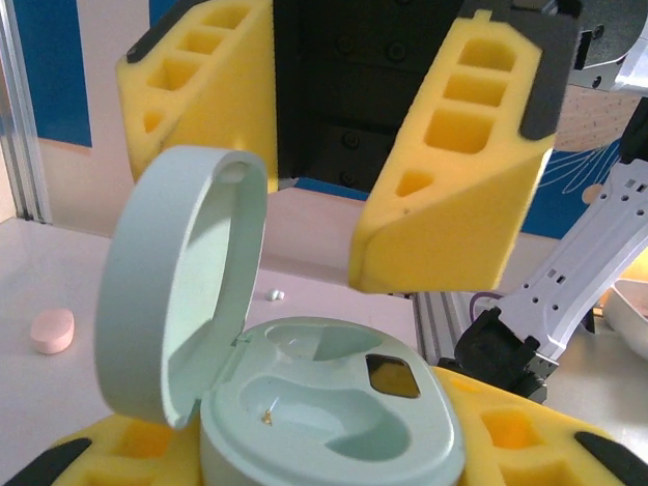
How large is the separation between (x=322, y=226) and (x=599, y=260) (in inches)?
17.57

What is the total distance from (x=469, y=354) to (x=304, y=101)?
35.3 cm

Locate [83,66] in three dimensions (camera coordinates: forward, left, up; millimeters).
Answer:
(643, 383, 281)

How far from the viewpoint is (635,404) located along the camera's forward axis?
1.805 feet

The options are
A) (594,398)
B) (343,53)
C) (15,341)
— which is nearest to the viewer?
(343,53)

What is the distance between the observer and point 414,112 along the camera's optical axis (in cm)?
7.3

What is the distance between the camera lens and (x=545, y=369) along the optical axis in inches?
15.16

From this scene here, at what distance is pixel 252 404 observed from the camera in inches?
2.80

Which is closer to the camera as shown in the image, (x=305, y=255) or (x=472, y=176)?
(x=472, y=176)

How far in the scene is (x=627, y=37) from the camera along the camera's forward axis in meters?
0.192

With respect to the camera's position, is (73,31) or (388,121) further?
(73,31)

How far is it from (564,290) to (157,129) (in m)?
0.394

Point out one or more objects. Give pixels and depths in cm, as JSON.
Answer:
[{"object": "mint charging case", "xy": [335, 412], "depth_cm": 7.3}, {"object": "counter", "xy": [56, 408], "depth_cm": 41.3}, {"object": "pink earbud", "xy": [51, 330], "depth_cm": 47.0}]

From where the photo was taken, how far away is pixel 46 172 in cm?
73.9

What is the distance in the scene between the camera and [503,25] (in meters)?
0.084

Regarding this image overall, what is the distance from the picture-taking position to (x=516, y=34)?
0.081m

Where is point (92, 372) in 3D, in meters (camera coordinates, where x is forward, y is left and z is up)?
(0.457, 0.261, -0.146)
